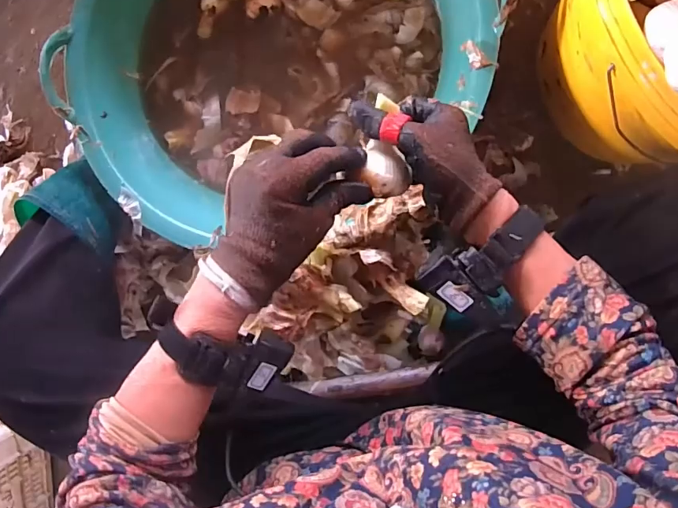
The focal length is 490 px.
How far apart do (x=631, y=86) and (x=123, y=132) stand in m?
0.590

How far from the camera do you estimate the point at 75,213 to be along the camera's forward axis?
1.765 ft

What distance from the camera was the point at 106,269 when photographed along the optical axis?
0.537 meters

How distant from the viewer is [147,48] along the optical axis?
24.99 inches

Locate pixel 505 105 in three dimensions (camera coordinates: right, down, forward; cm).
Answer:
(23.7, -20.6, 63.6)

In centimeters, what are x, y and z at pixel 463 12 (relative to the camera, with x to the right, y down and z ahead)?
(14.7, -27.9, 50.4)

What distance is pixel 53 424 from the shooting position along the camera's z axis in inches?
14.51

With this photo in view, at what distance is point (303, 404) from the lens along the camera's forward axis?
437 mm

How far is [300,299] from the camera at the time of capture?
1.759 ft

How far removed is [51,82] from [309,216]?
0.445 m

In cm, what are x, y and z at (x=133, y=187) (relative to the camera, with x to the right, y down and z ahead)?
(-25.4, -8.0, 56.3)

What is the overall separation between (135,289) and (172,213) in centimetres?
21.8

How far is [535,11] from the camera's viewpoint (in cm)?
60.2

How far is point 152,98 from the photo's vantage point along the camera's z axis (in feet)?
2.105

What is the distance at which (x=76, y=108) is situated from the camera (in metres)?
0.553
